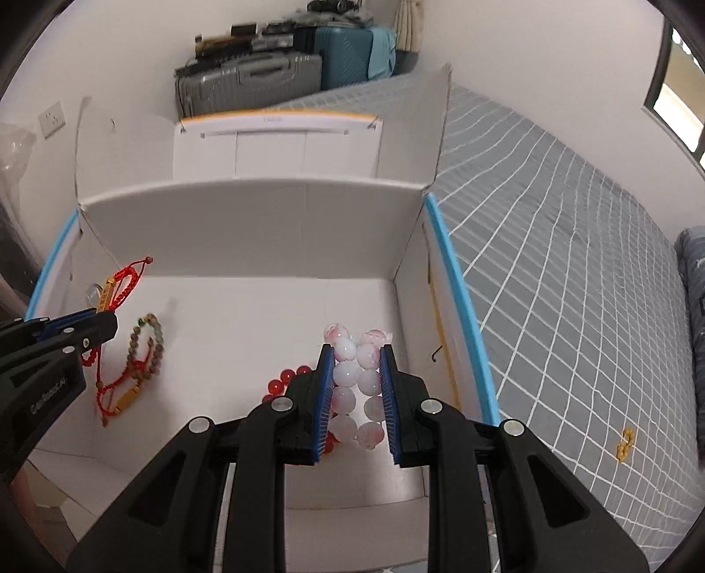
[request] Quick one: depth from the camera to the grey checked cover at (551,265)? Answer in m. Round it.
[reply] 0.38
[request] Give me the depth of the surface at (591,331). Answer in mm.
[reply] 304
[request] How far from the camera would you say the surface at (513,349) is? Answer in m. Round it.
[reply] 0.27
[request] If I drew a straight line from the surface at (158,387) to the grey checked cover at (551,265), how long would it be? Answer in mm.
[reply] 559
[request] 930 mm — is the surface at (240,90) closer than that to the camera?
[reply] Yes.
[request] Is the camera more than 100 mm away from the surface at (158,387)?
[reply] Yes.
